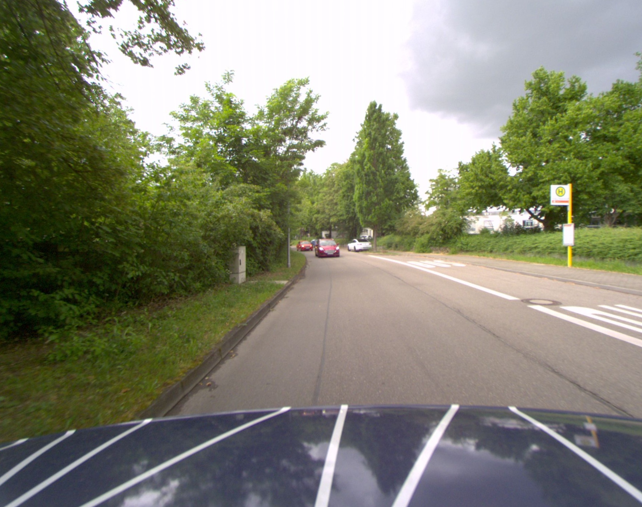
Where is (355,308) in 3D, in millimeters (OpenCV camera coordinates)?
(879, 1335, 8000)

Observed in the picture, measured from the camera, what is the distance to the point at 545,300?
25.7 ft

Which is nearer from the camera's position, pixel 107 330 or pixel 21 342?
pixel 21 342

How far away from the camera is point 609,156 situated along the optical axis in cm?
1620

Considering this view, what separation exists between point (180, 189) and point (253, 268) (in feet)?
23.5

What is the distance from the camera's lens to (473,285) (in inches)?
424

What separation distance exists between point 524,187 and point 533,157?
463 cm

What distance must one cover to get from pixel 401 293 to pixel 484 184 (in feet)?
44.3

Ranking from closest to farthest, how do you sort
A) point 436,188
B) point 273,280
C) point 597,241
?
point 273,280 → point 597,241 → point 436,188

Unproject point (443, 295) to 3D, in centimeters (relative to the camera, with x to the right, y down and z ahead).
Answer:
(351, 120, 909)

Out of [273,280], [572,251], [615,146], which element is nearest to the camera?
[273,280]

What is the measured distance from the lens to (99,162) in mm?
4179

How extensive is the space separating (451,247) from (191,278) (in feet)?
69.2

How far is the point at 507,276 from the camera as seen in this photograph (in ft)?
41.3

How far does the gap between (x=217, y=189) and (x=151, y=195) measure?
13.7 ft

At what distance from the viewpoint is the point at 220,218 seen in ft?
29.4

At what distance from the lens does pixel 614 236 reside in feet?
41.1

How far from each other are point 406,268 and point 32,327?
14.9 meters

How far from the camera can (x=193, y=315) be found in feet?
20.3

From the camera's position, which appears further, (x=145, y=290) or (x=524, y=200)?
(x=524, y=200)

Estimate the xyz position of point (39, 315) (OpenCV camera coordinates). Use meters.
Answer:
(-3.95, 0.86, 4.99)

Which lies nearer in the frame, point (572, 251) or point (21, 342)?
point (21, 342)

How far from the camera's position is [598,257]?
12.5 metres
